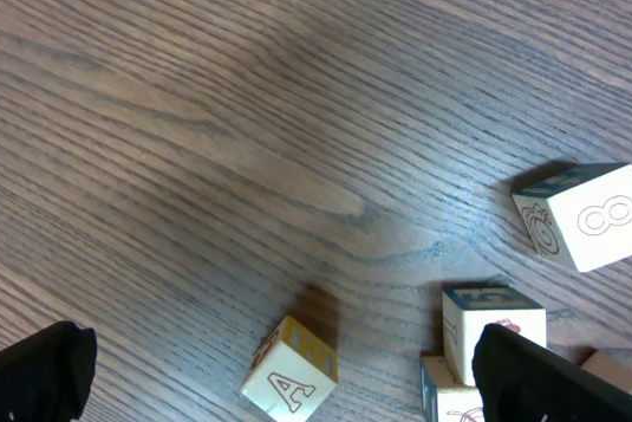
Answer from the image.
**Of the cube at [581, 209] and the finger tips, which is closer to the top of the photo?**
the cube at [581, 209]

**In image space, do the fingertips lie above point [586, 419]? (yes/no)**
yes

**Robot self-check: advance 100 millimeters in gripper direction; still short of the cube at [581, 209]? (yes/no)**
no

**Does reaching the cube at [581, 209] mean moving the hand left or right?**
right

